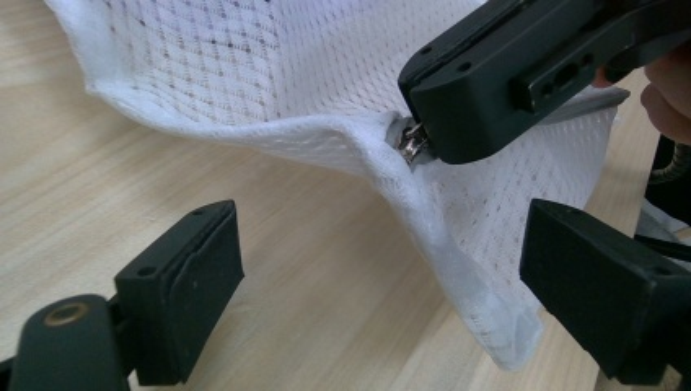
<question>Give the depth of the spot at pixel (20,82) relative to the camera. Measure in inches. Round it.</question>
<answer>In this image, the depth of the spot at pixel (20,82) is roughly 5in.</answer>
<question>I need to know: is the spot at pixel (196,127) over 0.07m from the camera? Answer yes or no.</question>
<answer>Yes.</answer>
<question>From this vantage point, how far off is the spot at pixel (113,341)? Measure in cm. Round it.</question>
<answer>Relative to the camera, the spot at pixel (113,341) sits at a depth of 5cm.</answer>
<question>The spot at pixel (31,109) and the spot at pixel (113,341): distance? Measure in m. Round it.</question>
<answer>The vector from the spot at pixel (31,109) to the spot at pixel (113,341) has a length of 0.12m.</answer>
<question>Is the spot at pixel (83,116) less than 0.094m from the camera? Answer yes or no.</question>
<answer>No.</answer>
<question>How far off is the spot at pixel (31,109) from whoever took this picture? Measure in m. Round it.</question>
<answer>The spot at pixel (31,109) sits 0.13m from the camera.</answer>
